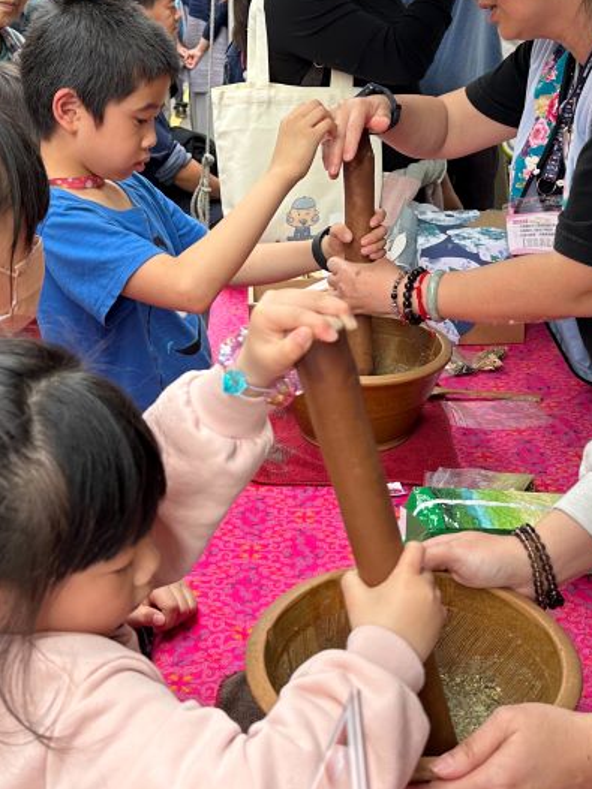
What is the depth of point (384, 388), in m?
1.812
